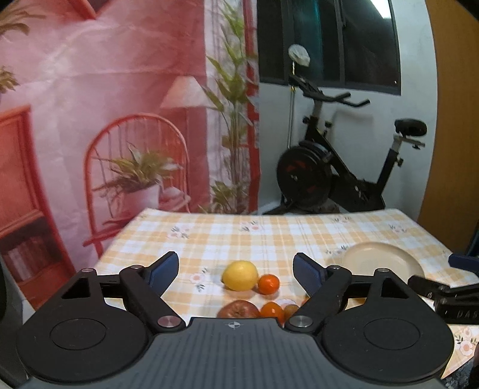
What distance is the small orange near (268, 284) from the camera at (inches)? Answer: Around 14.3 in.
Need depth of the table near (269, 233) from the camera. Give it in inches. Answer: 22.2 in from the camera.
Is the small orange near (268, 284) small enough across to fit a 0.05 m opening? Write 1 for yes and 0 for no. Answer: 1
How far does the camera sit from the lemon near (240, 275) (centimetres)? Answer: It's roughly 36.6 cm from the lens.
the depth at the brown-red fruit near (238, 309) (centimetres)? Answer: Looks like 28.1 cm.
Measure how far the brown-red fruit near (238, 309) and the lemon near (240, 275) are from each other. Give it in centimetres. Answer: Straight line: 8.7 cm.
